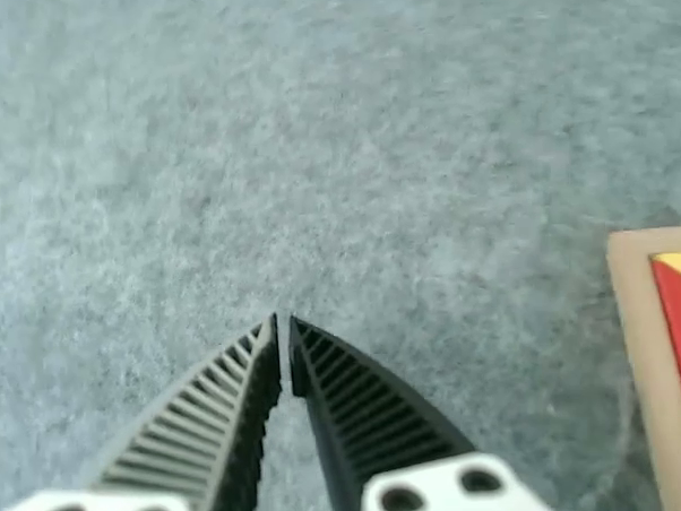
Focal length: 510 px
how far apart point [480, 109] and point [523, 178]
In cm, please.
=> Approx. 3.7 cm
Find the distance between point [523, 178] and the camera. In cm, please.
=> Approx. 20.9 cm
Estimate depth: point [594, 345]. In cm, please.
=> Approx. 18.2 cm
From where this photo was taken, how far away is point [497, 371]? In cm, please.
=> Approx. 18.2 cm
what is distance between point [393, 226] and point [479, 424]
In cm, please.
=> Approx. 8.0 cm
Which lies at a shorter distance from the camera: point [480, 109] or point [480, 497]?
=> Point [480, 497]
